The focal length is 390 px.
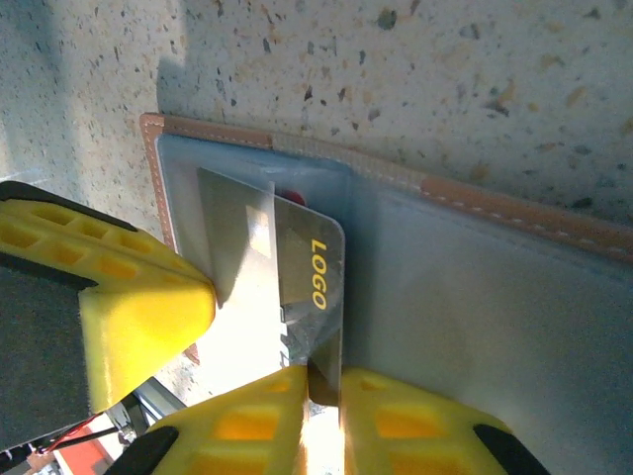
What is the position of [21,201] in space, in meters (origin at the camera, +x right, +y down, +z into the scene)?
(-0.086, -0.012, 0.111)

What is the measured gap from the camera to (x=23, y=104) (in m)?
0.215

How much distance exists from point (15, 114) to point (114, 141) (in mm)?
131

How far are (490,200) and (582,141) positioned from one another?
0.050ft

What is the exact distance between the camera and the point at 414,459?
5.8 centimetres

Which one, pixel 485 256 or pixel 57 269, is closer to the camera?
pixel 485 256

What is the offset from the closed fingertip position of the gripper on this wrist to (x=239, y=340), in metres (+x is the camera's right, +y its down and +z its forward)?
(-0.027, -0.002, 0.034)

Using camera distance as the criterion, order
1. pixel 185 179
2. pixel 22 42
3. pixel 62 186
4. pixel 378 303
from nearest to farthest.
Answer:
pixel 378 303, pixel 185 179, pixel 22 42, pixel 62 186

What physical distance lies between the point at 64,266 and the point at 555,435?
0.351 ft

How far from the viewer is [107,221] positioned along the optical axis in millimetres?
123

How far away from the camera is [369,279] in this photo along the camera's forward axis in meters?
0.082

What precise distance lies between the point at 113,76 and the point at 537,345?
152 millimetres

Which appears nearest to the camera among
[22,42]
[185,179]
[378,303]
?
[378,303]

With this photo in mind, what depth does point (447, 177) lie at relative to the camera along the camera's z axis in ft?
0.231

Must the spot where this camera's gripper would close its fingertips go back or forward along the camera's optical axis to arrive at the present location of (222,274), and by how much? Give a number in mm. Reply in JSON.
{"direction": "forward", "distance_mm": 26}

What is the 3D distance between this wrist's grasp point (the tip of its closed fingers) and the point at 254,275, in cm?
3.3

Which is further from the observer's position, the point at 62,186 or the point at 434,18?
the point at 62,186

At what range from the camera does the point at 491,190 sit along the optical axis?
0.216 ft

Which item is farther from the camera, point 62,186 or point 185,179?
point 62,186

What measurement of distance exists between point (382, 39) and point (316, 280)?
0.160 ft

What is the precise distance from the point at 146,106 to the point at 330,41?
0.081 m

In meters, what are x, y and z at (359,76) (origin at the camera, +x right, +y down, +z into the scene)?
(0.008, -0.032, 0.074)

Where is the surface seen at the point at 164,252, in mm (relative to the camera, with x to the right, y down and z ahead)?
(-49, 4, 123)

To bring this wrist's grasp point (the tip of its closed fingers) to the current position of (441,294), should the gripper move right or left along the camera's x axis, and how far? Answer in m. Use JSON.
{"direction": "right", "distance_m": 0.022}

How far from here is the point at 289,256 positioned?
0.089 m

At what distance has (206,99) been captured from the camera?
0.107 meters

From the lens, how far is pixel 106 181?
0.177 metres
